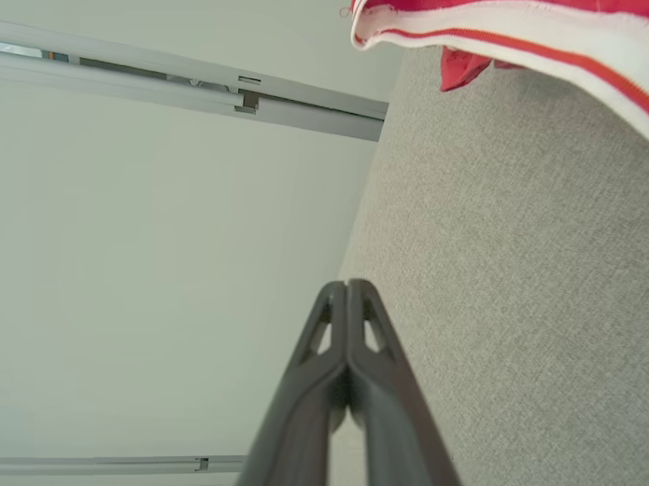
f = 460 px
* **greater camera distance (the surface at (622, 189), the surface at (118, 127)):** the surface at (118, 127)
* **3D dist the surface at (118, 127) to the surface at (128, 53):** 4.8 in
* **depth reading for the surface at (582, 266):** 7.5 in
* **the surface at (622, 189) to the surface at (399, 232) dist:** 7.7 in
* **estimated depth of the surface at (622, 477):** 6.4 in
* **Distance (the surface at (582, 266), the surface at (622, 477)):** 3.2 in
